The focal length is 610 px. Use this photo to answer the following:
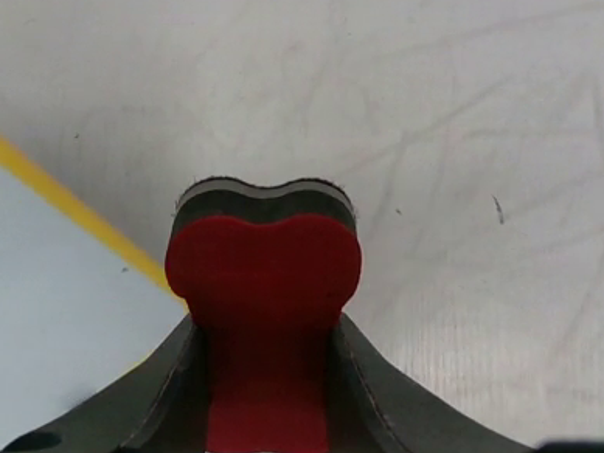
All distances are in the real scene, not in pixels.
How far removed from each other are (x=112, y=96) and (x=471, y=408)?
9.27 inches

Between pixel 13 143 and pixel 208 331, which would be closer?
pixel 208 331

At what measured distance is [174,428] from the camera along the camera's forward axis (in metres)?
0.077

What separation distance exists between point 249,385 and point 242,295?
0.024m

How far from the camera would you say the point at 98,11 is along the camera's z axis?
12.80 inches

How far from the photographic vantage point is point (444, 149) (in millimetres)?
299

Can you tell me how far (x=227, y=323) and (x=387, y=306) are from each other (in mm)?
167

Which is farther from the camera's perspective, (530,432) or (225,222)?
(530,432)

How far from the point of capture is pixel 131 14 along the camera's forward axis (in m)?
0.323

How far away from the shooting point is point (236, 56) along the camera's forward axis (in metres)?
0.314

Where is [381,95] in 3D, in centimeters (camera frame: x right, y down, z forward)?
(3.9, -6.4, 30.5)

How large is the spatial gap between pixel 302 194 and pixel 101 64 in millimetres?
232

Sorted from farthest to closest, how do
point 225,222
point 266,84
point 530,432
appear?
point 266,84
point 530,432
point 225,222

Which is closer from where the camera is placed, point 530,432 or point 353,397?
point 353,397

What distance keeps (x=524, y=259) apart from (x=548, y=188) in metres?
0.036

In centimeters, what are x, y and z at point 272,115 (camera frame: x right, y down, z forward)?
(-1.5, -5.5, 30.7)

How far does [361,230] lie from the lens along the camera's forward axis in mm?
295

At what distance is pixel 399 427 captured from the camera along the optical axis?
79 millimetres

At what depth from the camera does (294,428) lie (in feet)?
0.468

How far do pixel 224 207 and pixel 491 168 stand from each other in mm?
202

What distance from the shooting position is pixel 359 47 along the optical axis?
311 millimetres

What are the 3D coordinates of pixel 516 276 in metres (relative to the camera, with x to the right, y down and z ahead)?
(0.099, 0.024, 0.285)

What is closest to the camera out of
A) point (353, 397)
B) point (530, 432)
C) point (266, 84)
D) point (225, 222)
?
point (353, 397)
